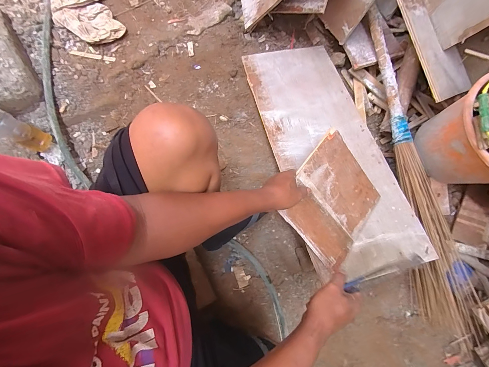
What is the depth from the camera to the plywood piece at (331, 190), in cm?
58.2
